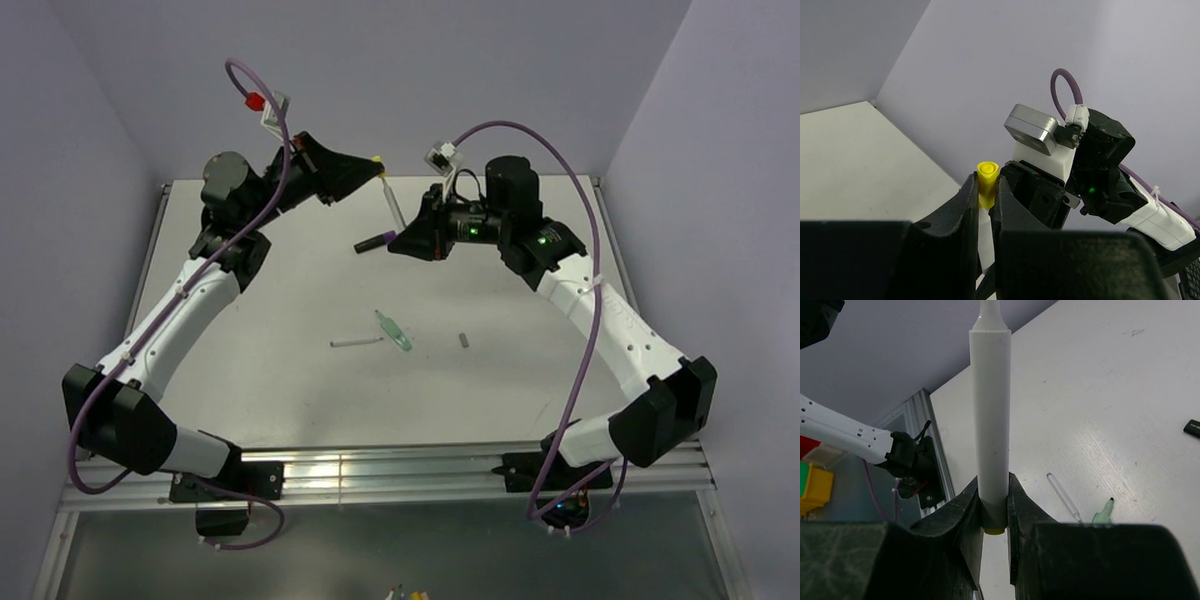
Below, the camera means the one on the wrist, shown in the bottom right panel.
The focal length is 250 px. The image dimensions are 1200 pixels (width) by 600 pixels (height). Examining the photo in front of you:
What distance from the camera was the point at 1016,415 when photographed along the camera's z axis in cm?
58.1

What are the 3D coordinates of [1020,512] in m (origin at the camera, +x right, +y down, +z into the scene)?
(0.006, 0.023, 0.087)

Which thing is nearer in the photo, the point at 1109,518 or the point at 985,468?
the point at 985,468

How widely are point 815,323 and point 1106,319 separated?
57.9 cm

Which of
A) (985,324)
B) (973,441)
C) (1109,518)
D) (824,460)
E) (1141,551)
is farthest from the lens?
(824,460)

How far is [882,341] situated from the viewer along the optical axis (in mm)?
640

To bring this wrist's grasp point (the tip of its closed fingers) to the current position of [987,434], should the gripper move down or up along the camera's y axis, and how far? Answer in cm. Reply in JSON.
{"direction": "up", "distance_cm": 2.4}

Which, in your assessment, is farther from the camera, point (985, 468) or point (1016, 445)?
point (1016, 445)

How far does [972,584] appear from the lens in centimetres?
9.0

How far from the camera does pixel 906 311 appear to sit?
607 mm

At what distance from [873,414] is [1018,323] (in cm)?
54.8

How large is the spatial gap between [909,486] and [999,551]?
297 millimetres

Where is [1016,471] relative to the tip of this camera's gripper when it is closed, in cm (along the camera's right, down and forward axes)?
(3.2, 3.0, 37.5)

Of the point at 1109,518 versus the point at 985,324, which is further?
the point at 1109,518

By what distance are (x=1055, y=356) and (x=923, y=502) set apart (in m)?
0.479

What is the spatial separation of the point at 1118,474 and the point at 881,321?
2.113 feet

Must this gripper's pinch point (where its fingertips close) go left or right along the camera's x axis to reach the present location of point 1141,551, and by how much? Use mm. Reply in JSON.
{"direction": "right", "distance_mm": 23}

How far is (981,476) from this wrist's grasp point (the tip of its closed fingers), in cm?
4.7

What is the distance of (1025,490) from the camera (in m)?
0.499

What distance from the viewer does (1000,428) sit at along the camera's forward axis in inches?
3.59

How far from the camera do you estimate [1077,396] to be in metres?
0.526

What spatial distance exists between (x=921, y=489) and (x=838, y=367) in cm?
39.9

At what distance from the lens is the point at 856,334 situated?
60.7 centimetres

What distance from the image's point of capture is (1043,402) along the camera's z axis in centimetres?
56.2

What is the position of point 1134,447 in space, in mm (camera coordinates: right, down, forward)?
(231, -2, 434)

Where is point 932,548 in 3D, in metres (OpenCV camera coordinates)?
(-0.014, 0.020, 0.048)

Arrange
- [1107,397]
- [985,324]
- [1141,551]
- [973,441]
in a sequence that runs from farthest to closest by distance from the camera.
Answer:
[973,441]
[1107,397]
[985,324]
[1141,551]
